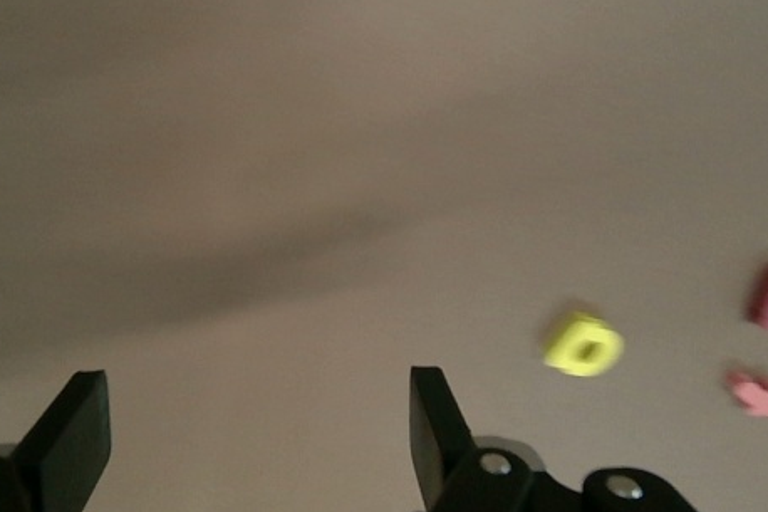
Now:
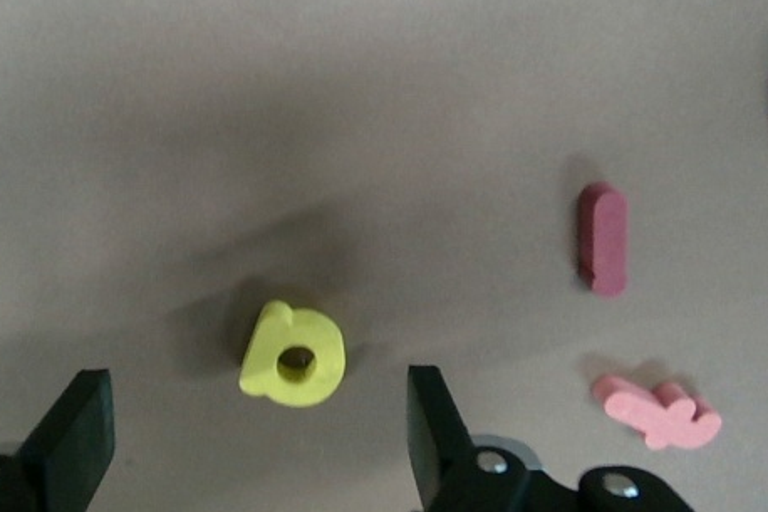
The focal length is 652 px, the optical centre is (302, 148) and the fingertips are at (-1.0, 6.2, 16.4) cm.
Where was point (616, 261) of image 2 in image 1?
out of view
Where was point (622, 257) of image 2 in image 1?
out of view
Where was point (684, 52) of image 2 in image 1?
out of view
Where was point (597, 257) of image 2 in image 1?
[765, 306]
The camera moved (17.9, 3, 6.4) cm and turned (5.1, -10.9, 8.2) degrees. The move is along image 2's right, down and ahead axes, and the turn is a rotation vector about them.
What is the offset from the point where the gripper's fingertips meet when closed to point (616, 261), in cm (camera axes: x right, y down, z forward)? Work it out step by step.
Match in image 1: out of view, so can't triangulate
Estimated depth ~ 15.7 cm
Right of the camera = (x - centre x) * depth / focal length = (616 - 302) * 15.7 / 652 = 7.6 cm
Down from the camera = (y - centre y) * depth / focal length = (261 - 148) * 15.7 / 652 = 2.7 cm
Offset = (right, down, depth) - fingertips = (7.6, 2.7, 15.7) - (-1.0, 6.2, 16.4) = (8.6, -3.5, -0.7) cm
Would the fingertips close on that exact spot? no
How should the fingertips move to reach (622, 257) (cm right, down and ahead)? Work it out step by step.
Match in image 1: out of view, so can't triangulate
Estimated depth ~ 15.7 cm
Right of the camera = (x - centre x) * depth / focal length = (622 - 302) * 15.7 / 652 = 7.7 cm
Down from the camera = (y - centre y) * depth / focal length = (257 - 148) * 15.7 / 652 = 2.6 cm
Offset = (right, down, depth) - fingertips = (7.7, 2.6, 15.7) - (-1.0, 6.2, 16.4) = (8.7, -3.6, -0.7) cm
Would the fingertips close on that exact spot? no
